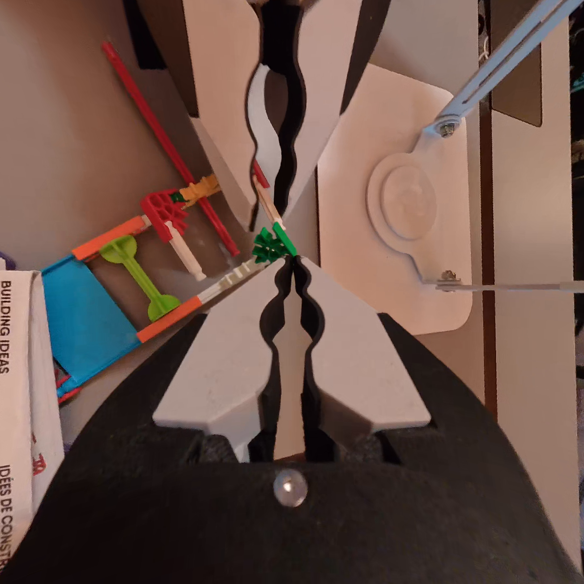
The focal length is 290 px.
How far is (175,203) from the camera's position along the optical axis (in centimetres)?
16.1

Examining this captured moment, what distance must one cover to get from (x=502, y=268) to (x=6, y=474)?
407 mm

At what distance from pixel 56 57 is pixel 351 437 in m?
0.232

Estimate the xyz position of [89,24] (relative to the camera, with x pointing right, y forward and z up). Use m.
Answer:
(-0.114, 0.162, 0.152)

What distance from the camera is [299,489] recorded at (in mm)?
53

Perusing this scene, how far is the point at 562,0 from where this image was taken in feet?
0.478

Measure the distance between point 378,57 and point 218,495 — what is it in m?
0.317

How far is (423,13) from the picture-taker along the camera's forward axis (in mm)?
265

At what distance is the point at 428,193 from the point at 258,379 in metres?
0.245

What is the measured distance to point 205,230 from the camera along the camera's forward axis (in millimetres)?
188

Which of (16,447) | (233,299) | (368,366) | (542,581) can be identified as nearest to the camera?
(542,581)

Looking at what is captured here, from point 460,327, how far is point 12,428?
0.326 meters

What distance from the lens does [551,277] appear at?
13.65 inches

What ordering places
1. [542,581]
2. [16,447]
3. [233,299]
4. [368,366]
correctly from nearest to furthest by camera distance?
[542,581] → [368,366] → [233,299] → [16,447]

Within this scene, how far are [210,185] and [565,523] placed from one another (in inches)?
21.23

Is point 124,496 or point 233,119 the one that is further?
point 233,119

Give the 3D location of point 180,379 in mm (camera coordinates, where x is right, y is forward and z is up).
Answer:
(-28, 73, -22)

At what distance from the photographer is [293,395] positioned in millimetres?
213

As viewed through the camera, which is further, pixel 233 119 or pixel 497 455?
pixel 233 119

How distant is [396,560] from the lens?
43 millimetres

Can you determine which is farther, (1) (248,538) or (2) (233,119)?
(2) (233,119)

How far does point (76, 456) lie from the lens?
0.190 ft

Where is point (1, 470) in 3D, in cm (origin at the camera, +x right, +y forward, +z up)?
(-12.5, 12.8, -7.7)
